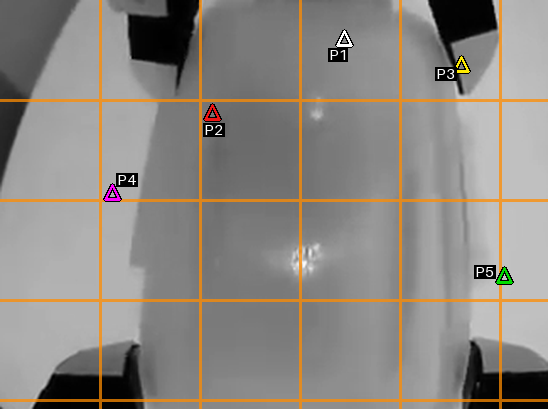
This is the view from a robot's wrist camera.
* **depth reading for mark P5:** 17.2cm
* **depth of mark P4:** 19.7cm
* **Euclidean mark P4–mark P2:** 9.8cm
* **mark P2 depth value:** 13.8cm
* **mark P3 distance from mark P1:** 4.9cm
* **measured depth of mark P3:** 11.6cm
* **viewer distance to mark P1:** 13.5cm
